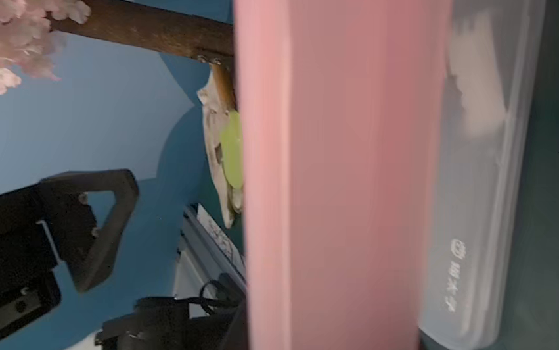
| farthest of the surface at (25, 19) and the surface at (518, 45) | surface at (25, 19) |
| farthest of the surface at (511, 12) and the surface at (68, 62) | surface at (68, 62) |
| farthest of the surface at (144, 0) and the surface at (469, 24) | surface at (144, 0) |
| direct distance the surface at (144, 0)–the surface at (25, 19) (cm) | 29 |
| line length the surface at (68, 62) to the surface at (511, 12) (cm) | 64 |
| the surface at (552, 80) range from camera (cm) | 24 |
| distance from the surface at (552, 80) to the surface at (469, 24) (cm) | 6 |
